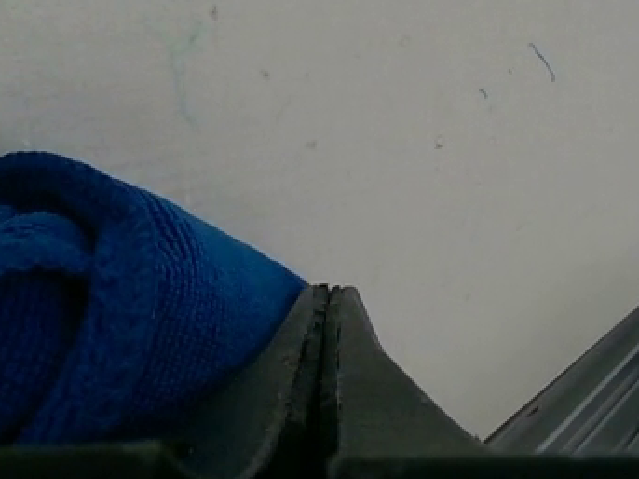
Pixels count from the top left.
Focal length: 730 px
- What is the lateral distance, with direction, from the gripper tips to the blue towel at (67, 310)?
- left: 3.4 centimeters
